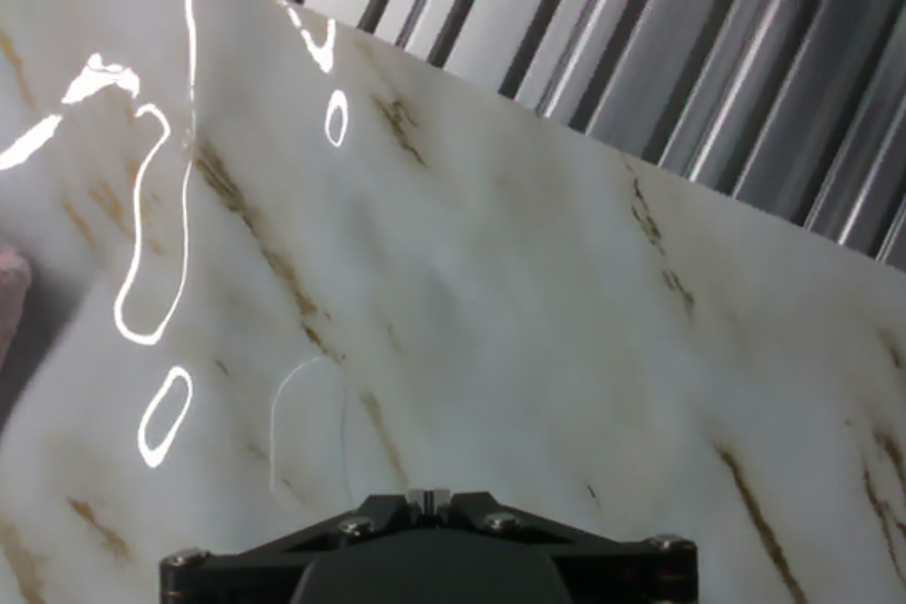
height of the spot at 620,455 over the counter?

around 0.00 metres

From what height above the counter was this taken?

around 0.38 metres

